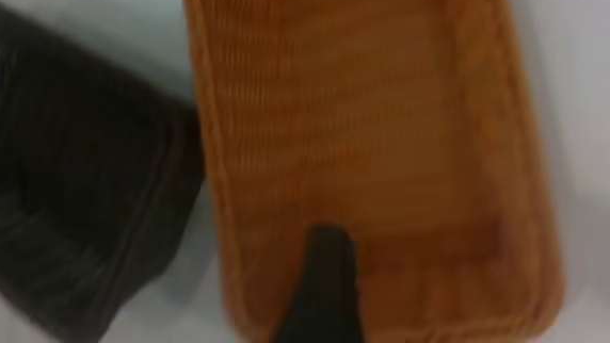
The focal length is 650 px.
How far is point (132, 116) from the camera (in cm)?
55.9
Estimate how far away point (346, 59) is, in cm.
50.3
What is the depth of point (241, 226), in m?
0.411
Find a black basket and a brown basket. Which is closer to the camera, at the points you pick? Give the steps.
Black basket: at (66, 166), depth ≈ 58.6 cm
Brown basket: at (365, 100), depth ≈ 49.1 cm
Depths: 49.1 < 58.6
Closer to the camera: brown basket
